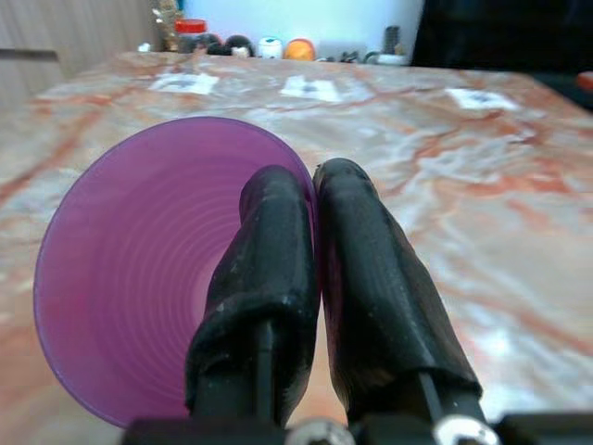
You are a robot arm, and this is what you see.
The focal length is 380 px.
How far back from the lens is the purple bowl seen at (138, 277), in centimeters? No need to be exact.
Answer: About 12 cm.
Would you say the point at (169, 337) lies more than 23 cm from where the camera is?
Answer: no
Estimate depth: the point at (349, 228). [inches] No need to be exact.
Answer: Its depth is about 3 in.
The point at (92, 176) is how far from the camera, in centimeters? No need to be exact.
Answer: Close to 10 cm.
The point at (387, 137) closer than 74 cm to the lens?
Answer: yes
